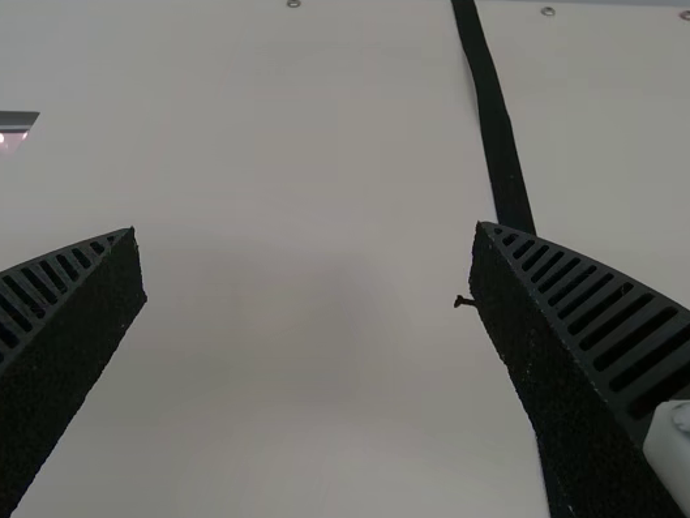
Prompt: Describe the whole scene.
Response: Two black gripper fingers with slotted sides reach in from the left and right over a plain, pale surface. A dark strip runs down the right side, passing behind the right finger, and a few small metal rings line the top edge. Nothing is held between the fingers.

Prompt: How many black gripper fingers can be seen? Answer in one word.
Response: Two

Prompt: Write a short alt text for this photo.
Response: Two black, slotted gripper fingers are held open over a plain pale surface with a dark strip running across it.

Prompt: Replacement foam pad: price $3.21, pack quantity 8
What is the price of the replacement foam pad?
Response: The replacement foam pad costs $3.21.

Prompt: Please tell me the depth of pixel [85, 56] as seen from the camera. Report lengths in cm. A rough figure will do.
Response: ~46 centimetres.

Prompt: Depth reading at pixel [672, 228] (cm)? A rough figure will do.
Response: ~36 centimetres.

Prompt: How far does pixel [481, 69] lie from the point of view of this shot (cm)? A rough figure will do.
Response: ~46 centimetres.

Prompt: Depth to the strip @ [493, 116], please. Report lengths in cm. A rough figure will do.
Response: ~42 centimetres.

